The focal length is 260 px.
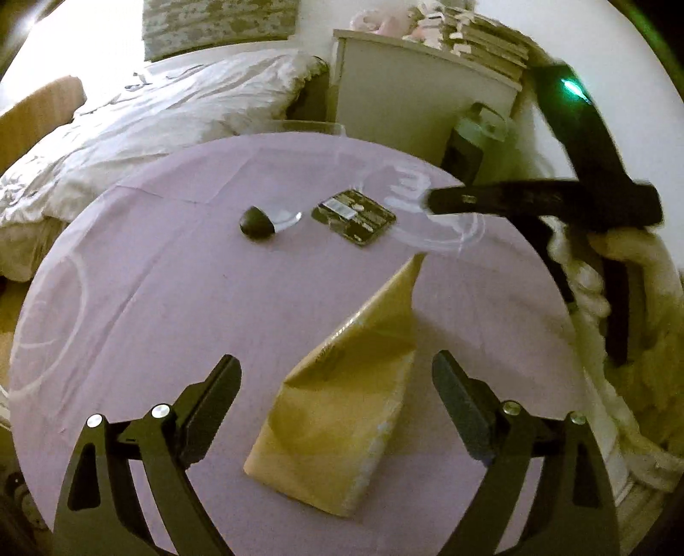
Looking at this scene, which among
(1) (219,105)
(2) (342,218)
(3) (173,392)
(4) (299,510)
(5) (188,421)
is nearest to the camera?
(5) (188,421)

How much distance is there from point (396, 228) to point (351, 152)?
0.152m

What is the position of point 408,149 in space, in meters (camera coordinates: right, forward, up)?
(0.229, 0.733, 0.431)

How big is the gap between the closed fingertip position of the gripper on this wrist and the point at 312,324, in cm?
3.8

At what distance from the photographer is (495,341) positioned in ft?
0.545

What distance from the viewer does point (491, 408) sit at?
0.222 feet

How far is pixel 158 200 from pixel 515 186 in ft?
1.032

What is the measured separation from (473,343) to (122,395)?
23.6 cm

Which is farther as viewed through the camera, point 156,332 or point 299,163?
point 299,163

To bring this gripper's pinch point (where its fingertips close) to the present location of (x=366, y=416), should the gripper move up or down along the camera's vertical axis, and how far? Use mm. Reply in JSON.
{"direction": "down", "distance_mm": 32}

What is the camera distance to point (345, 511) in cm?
9.4

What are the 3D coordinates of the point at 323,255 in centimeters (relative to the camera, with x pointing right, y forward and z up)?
(-1.0, 20.1, 2.3)

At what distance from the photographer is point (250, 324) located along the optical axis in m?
0.158

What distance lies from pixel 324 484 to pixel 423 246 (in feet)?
0.640

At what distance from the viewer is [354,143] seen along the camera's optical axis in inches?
13.26

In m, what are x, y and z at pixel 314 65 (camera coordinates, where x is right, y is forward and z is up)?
(-0.134, 1.216, 1.379)

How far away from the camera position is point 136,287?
160mm

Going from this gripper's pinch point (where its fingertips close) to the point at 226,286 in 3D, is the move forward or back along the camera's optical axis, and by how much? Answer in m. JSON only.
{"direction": "forward", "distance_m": 0.043}

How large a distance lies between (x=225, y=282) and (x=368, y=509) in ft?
0.557

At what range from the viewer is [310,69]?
1181mm

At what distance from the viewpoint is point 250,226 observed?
0.654 feet

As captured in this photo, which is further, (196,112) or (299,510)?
(196,112)

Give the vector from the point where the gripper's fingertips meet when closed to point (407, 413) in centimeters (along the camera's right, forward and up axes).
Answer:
(4.1, 0.2, -3.8)

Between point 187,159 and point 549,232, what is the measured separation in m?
0.652

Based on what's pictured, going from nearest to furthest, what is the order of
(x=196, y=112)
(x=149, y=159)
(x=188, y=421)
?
(x=188, y=421) < (x=149, y=159) < (x=196, y=112)

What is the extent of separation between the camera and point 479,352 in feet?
0.526
